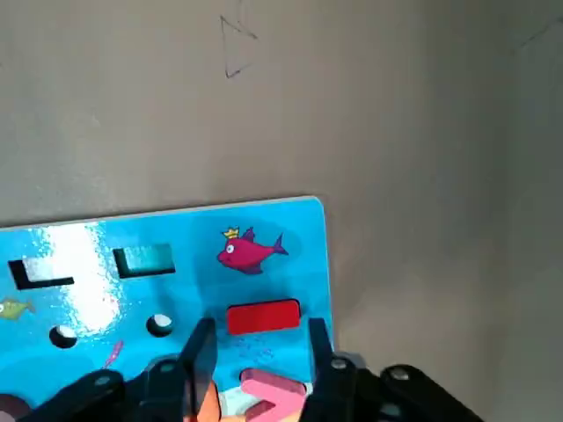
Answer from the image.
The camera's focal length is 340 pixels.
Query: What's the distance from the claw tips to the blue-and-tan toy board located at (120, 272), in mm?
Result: 70 mm
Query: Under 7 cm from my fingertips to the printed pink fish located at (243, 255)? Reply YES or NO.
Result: YES
